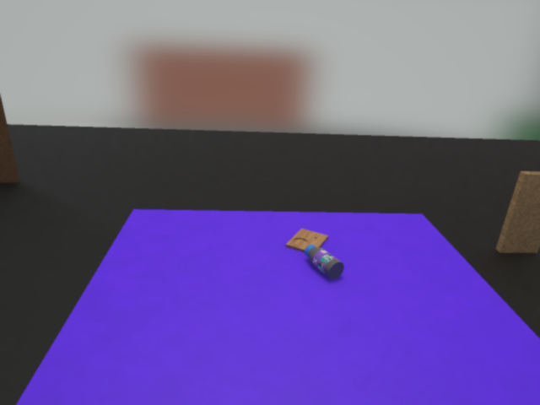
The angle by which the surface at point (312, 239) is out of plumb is 90°.
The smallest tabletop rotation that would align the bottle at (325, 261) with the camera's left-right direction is 59°.
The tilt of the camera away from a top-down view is 66°.
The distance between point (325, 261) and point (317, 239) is 0.15 m.
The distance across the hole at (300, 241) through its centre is 0.04 m.
